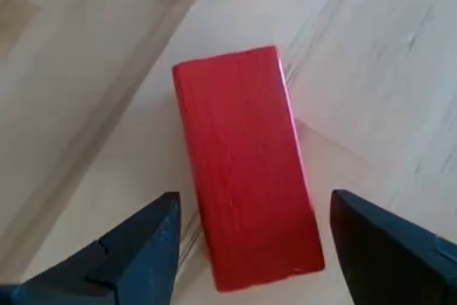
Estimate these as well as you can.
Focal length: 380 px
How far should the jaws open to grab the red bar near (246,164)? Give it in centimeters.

About 2.8 centimeters.

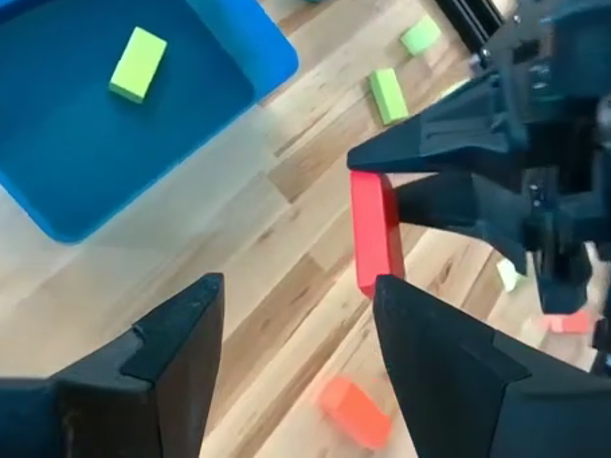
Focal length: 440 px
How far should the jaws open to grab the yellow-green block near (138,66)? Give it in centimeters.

About 3.0 centimeters.

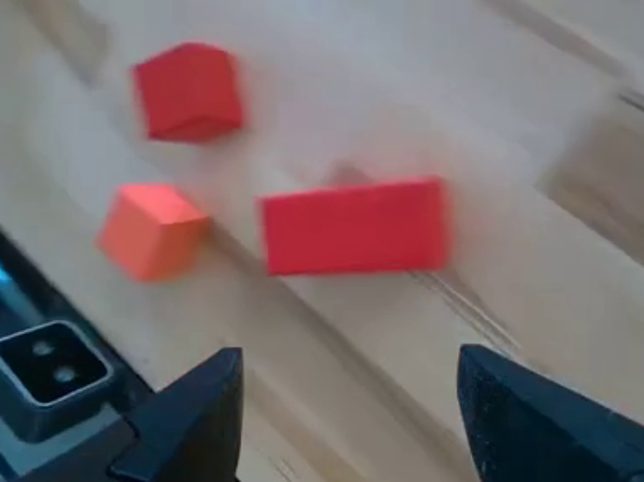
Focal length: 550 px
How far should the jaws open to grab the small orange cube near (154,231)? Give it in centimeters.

About 4.3 centimeters.

